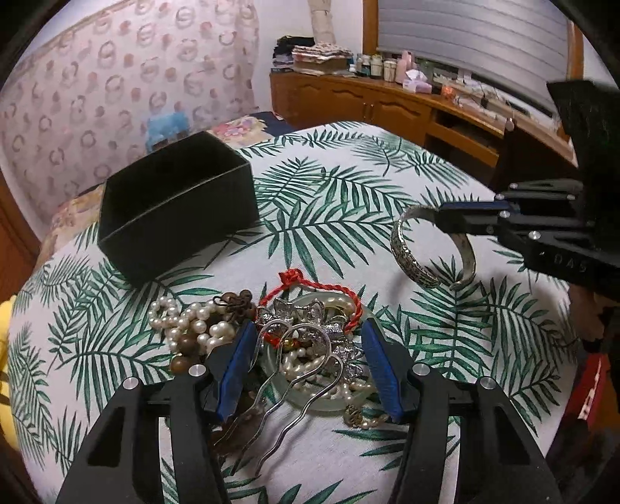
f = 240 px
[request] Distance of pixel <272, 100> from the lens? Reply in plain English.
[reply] Pixel <272, 100> lies at roughly 183.1 cm from the camera.
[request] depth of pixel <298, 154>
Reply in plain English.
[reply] Looking through the camera, pixel <298, 154> is about 28.7 cm away.
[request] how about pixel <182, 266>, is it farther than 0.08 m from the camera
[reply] yes
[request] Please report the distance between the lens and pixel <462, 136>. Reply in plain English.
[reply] Pixel <462, 136> sits 82.3 cm from the camera.
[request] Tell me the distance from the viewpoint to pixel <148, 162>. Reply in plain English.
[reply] From the lens, pixel <148, 162> is about 19.9 cm away.
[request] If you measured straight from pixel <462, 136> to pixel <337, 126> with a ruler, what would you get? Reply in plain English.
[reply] The distance separating pixel <462, 136> and pixel <337, 126> is roughly 88.5 cm.
